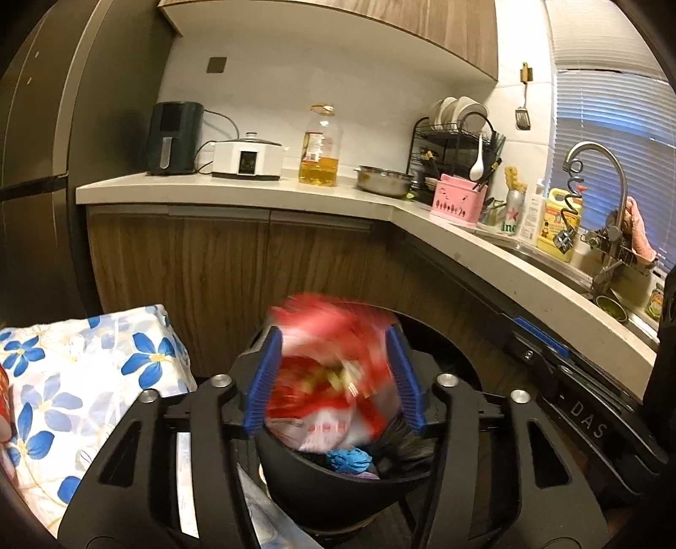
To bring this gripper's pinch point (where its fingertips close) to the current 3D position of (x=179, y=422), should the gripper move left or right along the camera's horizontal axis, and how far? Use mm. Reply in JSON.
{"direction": "left", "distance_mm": 50}

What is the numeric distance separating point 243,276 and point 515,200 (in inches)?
38.72

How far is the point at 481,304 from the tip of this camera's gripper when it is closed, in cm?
38.2

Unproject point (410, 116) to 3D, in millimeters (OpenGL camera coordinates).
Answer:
(400, 809, -1153)

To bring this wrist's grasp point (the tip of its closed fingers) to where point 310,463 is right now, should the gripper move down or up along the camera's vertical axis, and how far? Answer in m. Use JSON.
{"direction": "down", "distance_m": 0.080}

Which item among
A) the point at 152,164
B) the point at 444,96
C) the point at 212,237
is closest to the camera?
the point at 212,237

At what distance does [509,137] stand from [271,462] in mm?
1283

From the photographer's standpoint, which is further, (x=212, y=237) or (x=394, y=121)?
(x=394, y=121)

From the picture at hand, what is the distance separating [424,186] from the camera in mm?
1162

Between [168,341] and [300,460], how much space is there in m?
0.275

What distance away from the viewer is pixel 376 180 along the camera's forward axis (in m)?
1.026

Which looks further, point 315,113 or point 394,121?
point 394,121

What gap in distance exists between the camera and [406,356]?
9.6 centimetres

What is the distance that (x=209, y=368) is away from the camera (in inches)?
31.68

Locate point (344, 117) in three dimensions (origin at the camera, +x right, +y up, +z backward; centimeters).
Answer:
(4.6, 73.1, -108.9)

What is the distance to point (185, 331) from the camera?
0.723 meters

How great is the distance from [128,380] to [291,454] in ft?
0.748

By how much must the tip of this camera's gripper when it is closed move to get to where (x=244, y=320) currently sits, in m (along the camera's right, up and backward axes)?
(-0.282, -0.126, -0.630)

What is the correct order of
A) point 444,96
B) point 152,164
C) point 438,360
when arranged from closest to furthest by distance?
point 438,360, point 152,164, point 444,96

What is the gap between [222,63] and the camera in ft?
2.721

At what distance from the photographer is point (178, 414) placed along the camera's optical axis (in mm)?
62

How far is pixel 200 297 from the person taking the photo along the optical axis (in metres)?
0.694

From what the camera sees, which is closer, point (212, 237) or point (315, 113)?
point (212, 237)

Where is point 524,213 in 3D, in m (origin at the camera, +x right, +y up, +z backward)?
(0.719, 0.212, -0.769)

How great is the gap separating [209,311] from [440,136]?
1215 millimetres

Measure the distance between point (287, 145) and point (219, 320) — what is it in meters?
0.815

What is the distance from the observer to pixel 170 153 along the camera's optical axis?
0.730 m
